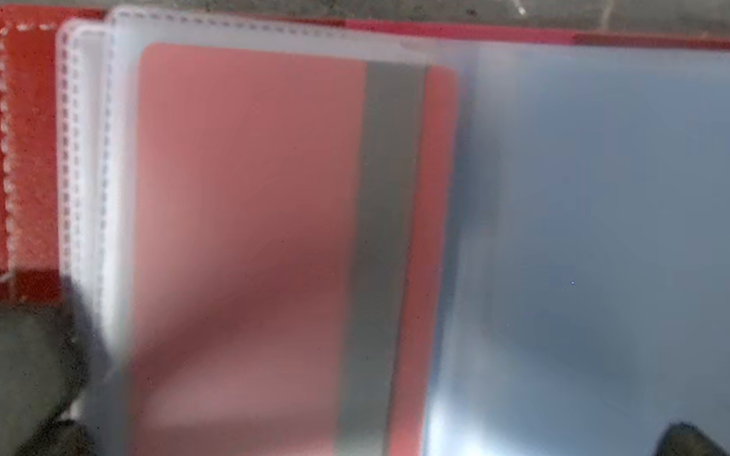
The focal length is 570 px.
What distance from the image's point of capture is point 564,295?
103mm

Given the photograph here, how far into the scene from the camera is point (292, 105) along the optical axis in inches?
3.61

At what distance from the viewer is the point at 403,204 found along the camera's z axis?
101mm

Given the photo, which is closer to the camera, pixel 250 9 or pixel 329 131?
pixel 329 131

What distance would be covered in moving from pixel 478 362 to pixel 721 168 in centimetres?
5.3

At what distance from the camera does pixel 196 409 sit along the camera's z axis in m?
0.10

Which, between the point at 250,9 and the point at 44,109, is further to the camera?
the point at 250,9

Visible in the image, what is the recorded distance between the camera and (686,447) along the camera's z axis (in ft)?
0.30

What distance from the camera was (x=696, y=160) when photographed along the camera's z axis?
0.294ft

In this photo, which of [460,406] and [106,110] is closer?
[106,110]

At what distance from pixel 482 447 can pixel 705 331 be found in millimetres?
45

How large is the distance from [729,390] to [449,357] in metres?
0.05

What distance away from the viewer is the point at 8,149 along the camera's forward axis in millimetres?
93

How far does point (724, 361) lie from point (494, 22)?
66mm

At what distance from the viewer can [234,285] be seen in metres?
0.10

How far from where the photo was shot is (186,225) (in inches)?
3.66

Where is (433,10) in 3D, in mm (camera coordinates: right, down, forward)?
(13, -40, 107)

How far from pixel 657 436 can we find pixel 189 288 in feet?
0.27

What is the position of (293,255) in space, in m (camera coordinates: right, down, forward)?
(-0.012, 0.004, 0.098)

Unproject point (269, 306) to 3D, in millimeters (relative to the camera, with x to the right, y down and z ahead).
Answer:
(-16, 11, 99)

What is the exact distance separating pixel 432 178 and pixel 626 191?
0.106ft
